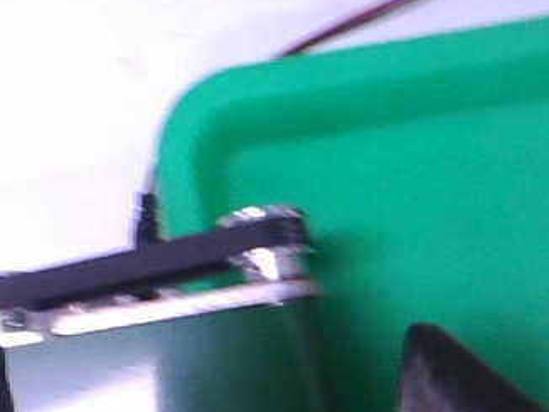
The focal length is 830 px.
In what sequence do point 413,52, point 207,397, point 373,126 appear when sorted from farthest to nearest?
point 373,126 → point 413,52 → point 207,397

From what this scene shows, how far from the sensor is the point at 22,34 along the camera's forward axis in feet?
1.075

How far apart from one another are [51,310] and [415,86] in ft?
0.487

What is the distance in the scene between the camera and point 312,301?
0.242 m

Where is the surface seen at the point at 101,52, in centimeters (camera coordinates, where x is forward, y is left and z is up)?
(32.6, 6.9, 6.1)

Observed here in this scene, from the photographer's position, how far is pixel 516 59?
0.979 feet

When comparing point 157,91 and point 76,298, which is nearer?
point 76,298

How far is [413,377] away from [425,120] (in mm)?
218

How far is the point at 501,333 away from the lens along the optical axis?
30.5 centimetres

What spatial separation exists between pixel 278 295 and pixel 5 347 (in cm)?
7.9

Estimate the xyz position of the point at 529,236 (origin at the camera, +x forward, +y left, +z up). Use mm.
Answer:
(313, -92, -11)

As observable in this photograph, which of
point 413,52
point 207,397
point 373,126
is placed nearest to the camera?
point 207,397

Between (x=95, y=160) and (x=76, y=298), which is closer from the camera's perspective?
(x=76, y=298)

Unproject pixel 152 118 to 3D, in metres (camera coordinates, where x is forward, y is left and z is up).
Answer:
(0.315, 0.047, 0.034)

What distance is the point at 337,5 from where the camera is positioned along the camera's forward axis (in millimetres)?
328

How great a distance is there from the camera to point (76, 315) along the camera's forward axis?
236 mm

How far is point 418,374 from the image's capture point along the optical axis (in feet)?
0.353

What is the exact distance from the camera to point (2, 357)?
0.348 feet

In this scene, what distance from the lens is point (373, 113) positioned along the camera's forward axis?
308mm

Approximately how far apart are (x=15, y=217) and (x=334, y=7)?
0.148 m

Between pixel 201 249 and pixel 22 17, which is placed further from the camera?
pixel 22 17

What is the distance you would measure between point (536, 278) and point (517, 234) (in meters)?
0.017

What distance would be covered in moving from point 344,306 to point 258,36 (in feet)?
0.361
